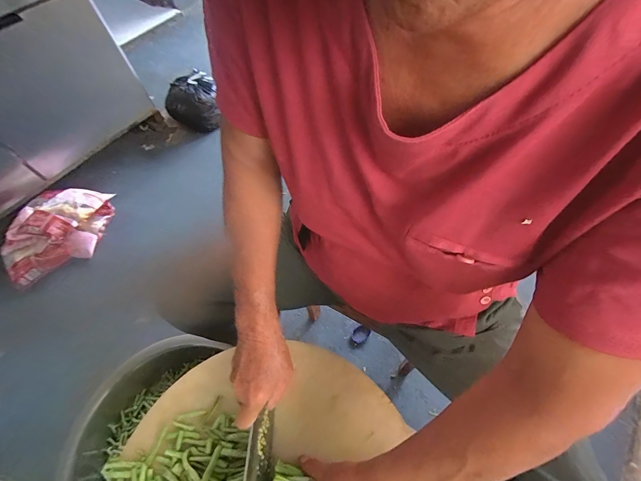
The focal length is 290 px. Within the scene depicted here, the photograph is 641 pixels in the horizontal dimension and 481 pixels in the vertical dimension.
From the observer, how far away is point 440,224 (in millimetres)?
210

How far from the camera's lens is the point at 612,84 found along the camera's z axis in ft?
0.416

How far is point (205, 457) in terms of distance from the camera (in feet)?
1.287

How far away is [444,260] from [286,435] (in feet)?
1.131

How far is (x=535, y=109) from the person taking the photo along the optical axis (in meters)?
0.142

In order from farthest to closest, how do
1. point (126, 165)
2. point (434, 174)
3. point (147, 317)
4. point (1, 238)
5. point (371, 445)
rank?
point (147, 317), point (126, 165), point (1, 238), point (371, 445), point (434, 174)

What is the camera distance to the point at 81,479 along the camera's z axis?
0.694 m

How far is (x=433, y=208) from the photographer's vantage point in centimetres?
20.5

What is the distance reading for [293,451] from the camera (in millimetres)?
400

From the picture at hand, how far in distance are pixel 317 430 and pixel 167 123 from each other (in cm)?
150.5

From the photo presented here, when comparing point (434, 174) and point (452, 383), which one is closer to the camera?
point (434, 174)

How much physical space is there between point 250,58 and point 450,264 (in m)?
0.216

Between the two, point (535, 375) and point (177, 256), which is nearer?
point (535, 375)

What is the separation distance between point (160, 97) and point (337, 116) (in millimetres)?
1650

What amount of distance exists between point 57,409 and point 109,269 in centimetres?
55.8

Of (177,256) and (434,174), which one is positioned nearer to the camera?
(434,174)

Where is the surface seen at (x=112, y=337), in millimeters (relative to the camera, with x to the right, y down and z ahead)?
(-914, 425, 1294)

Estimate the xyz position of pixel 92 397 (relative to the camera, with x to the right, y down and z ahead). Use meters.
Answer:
(-0.955, 0.660, 1.235)

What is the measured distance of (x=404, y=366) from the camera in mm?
860

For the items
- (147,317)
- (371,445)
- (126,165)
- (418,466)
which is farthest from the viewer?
(147,317)

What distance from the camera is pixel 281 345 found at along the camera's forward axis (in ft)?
1.172

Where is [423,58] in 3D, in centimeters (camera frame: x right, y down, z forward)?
(5.4, -9.6, 15.5)

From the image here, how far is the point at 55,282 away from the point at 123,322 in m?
0.343
